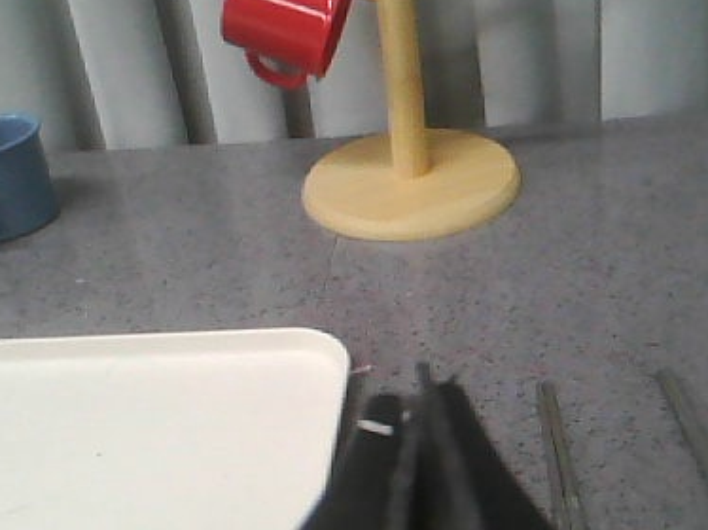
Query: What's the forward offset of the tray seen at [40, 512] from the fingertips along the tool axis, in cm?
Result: approximately 23.1 cm
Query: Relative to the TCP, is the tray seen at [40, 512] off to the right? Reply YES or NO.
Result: NO
